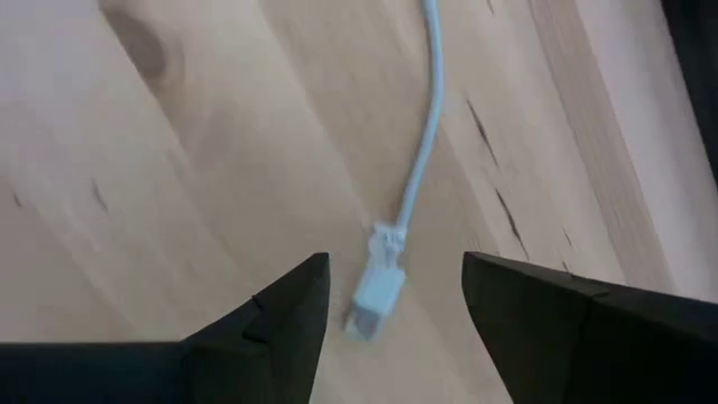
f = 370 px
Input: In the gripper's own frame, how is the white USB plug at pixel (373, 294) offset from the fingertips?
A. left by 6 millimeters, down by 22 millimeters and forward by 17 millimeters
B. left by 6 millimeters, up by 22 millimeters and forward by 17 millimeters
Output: A
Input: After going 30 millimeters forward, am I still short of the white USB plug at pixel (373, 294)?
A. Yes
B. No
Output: B
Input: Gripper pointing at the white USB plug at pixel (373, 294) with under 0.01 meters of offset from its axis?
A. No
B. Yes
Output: A
